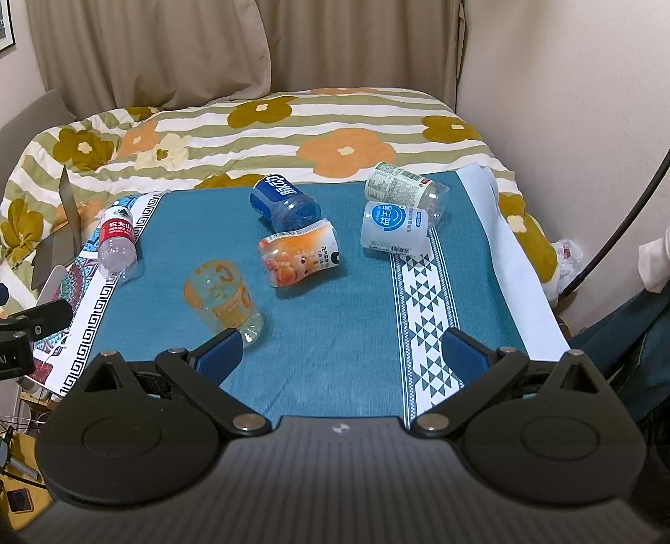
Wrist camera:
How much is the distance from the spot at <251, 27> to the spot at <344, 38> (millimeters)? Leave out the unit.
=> 442
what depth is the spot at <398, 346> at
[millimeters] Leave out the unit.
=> 314
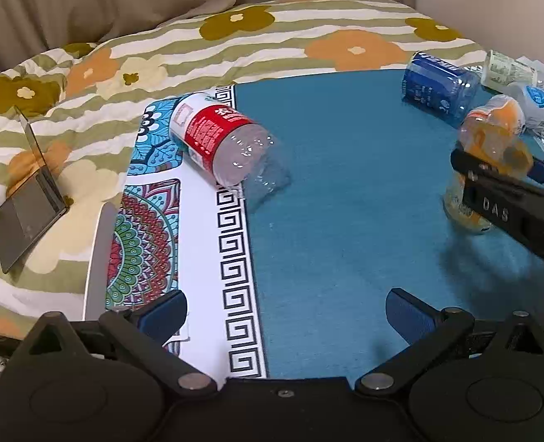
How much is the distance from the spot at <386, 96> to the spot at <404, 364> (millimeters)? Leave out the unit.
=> 370
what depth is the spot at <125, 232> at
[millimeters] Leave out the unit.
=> 268
